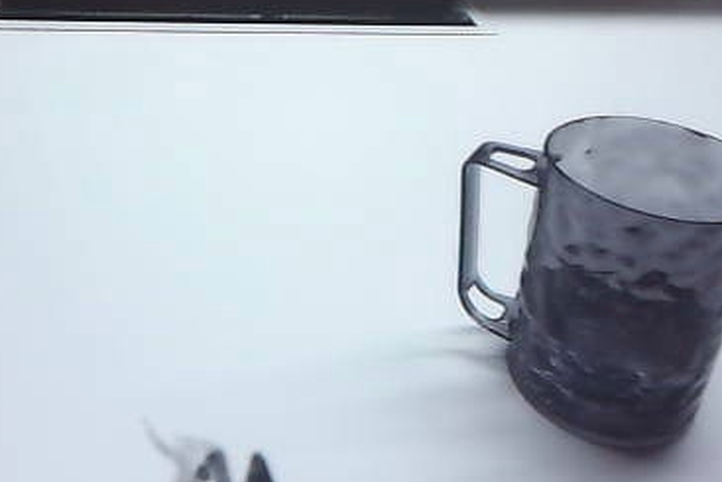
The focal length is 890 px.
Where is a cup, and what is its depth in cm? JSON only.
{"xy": [648, 227], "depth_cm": 28.3}
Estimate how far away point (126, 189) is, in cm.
45.3
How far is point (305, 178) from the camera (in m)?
0.476
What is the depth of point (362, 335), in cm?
36.7
